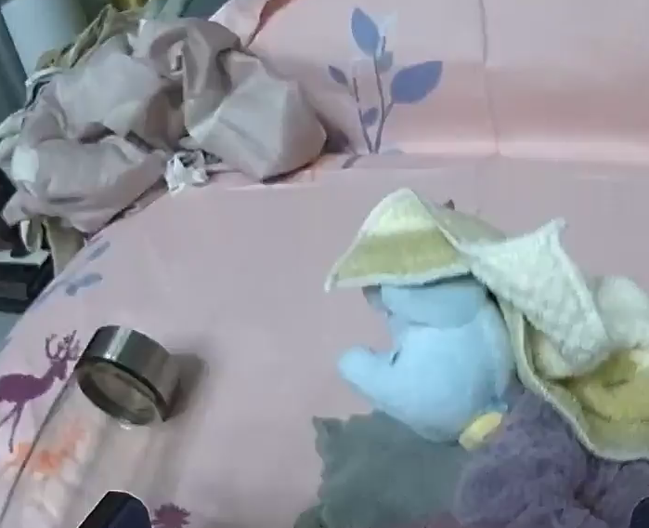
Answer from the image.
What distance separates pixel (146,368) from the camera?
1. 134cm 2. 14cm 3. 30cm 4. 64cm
3
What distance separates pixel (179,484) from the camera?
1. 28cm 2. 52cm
1
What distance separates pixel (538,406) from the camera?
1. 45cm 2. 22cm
2
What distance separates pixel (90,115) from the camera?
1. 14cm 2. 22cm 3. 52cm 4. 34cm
3
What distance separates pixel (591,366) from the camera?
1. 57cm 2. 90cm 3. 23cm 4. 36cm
3
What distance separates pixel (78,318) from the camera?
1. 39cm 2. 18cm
1
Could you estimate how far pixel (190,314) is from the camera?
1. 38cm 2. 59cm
1
